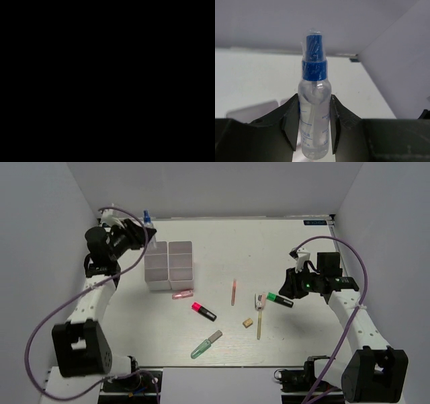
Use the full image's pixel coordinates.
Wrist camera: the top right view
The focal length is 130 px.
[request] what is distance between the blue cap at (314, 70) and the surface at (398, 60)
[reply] Around 33.6 inches
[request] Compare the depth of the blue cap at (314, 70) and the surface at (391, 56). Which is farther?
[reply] The surface at (391, 56)
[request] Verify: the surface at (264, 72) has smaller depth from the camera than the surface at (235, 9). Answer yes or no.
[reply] No
